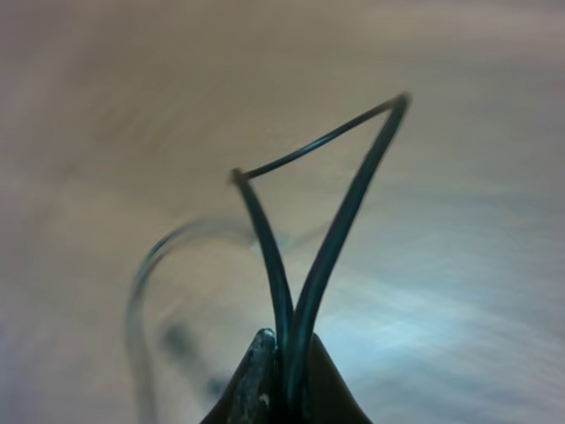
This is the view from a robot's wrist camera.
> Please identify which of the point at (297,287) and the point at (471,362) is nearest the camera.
the point at (471,362)
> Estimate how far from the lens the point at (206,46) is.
52.1 centimeters
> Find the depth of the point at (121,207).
44.5 centimeters
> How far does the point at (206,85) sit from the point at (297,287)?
29.0 centimeters
